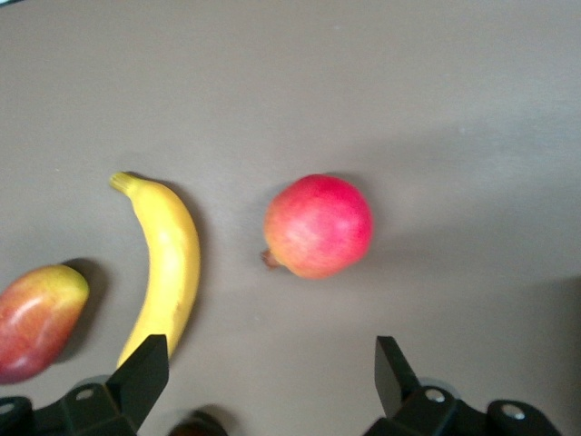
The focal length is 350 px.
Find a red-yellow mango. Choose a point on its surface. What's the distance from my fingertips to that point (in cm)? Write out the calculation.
Where the fingertips would meet: pixel (271, 354), depth ≈ 16.4 cm
Red-yellow mango: pixel (36, 318), depth ≈ 28.0 cm
Ahead = object depth - fingertip depth = 28.0 - 16.4 = 11.6 cm
Right of the fingertips ≈ -19.6 cm
Down from the fingertips ≈ 1.5 cm
Total distance = √(ahead² + right² + down²) = √(11.6² + (-19.6)² + 1.5²) = 22.8 cm
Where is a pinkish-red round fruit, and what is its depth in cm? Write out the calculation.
Position in the image: (318, 226)
Opposite edges: (263, 225), (373, 228)
Size in the image = √((373 - 263)² + (228 - 225)²) = 110 px
Actual size ≈ 7.7 cm
Depth = focal length × actual size / size in the image = 350 × 7.7 / 110 = 24.5 cm
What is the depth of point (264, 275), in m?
0.308
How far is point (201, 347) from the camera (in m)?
0.321
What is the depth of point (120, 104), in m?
0.307
